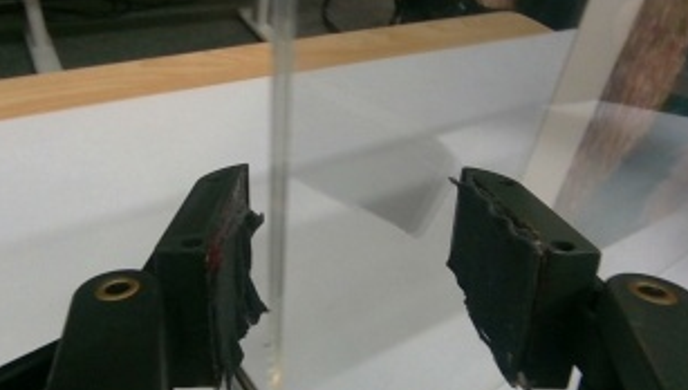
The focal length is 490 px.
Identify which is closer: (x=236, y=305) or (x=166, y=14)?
(x=236, y=305)

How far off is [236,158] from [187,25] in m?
1.773

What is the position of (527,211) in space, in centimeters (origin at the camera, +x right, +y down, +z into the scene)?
(3.2, 0.3, 8.7)

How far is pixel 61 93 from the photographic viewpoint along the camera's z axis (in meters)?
0.327

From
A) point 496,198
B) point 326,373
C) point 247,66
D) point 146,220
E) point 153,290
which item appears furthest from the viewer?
point 247,66

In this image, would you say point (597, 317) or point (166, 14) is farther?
point (166, 14)

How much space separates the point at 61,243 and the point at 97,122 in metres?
0.098

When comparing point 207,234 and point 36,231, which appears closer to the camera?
point 207,234

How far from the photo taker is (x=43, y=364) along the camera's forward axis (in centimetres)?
6.5

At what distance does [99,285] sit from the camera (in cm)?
6.8

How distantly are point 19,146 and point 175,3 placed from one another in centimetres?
195.7

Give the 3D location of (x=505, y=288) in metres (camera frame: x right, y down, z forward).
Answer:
(0.027, 0.016, 0.084)

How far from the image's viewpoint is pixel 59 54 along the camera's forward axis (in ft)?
4.938

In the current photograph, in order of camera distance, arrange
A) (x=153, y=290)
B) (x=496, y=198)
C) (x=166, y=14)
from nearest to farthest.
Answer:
1. (x=153, y=290)
2. (x=496, y=198)
3. (x=166, y=14)

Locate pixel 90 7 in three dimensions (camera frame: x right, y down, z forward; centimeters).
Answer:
(-97.7, -72.2, 179.6)

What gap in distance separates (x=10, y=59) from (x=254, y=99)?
1509 millimetres

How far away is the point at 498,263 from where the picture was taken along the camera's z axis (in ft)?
0.285

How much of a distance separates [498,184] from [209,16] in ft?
6.757

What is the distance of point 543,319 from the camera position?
7.7 centimetres

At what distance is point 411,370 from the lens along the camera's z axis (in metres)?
0.204

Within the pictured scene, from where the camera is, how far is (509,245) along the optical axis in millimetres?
83

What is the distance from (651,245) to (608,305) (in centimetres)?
27.0

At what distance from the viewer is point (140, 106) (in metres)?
0.303
